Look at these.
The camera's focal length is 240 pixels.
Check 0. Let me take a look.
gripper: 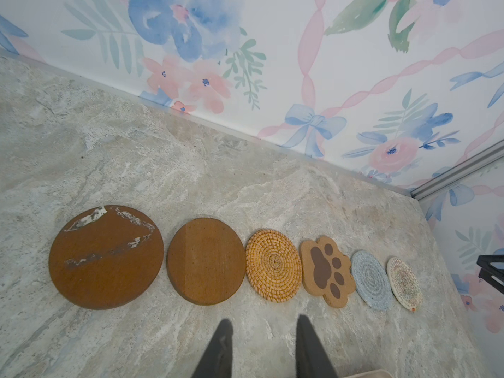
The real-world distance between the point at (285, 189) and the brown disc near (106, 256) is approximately 12.4 inches.
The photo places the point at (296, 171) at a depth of 20.3 inches.
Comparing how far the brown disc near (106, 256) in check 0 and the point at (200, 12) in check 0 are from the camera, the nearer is the brown disc near (106, 256) in check 0.
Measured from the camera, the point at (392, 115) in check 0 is 20.4 inches away.
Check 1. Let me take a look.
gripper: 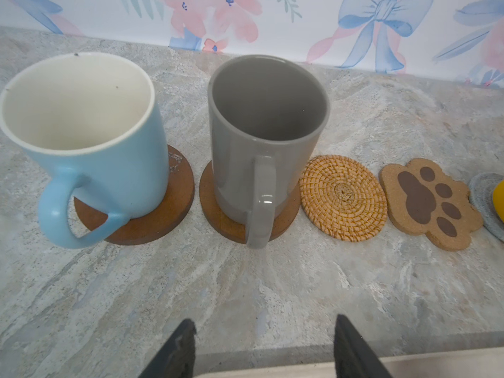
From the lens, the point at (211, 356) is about 7.3 inches away.
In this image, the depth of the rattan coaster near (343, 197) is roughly 10.6 inches.
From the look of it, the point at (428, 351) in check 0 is 17.6 inches from the camera.
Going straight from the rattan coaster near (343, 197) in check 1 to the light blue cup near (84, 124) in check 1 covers 10.0 inches.
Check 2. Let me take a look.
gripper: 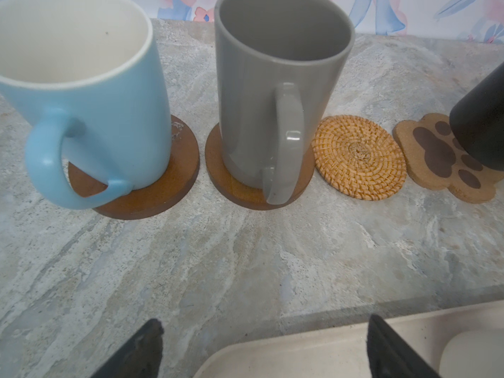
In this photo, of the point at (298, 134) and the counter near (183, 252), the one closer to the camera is the point at (298, 134).
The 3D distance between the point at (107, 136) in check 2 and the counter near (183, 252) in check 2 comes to 3.8 inches.
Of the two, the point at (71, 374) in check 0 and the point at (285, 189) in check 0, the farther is the point at (285, 189) in check 0.
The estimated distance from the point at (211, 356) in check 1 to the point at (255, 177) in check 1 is 5.6 inches.
